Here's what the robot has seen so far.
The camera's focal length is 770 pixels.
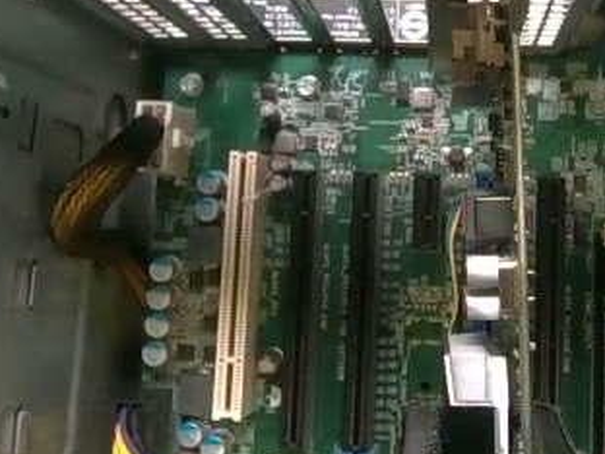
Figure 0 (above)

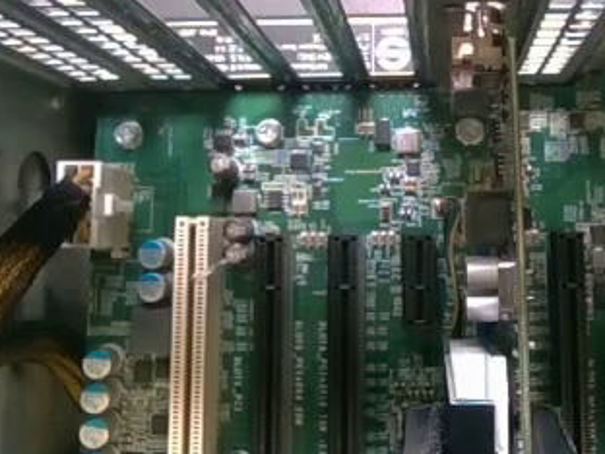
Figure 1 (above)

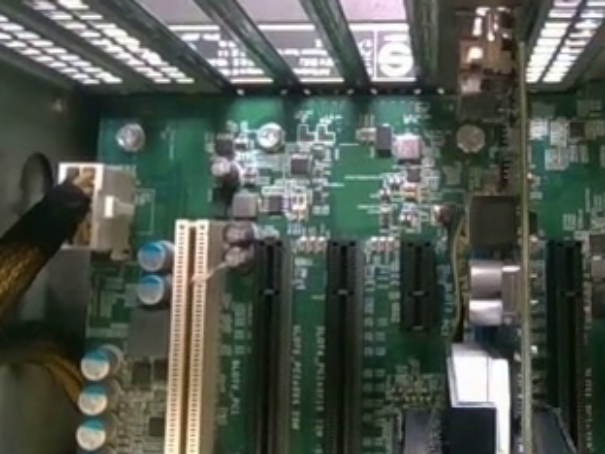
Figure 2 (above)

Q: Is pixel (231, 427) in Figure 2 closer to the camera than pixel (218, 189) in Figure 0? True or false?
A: true
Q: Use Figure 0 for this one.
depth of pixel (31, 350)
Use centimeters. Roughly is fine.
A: 23 cm
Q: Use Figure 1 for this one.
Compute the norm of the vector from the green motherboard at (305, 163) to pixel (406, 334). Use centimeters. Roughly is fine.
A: 6 cm
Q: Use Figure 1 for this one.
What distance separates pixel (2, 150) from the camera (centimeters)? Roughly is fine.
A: 21 cm
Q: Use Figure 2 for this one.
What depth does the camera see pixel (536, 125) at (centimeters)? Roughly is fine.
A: 21 cm
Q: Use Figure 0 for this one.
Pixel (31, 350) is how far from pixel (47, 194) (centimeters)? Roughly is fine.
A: 4 cm
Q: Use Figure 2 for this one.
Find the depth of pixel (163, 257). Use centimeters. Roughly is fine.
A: 23 cm
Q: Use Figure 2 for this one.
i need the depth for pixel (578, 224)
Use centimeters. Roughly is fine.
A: 21 cm
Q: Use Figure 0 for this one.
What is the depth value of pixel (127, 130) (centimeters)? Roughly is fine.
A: 22 cm
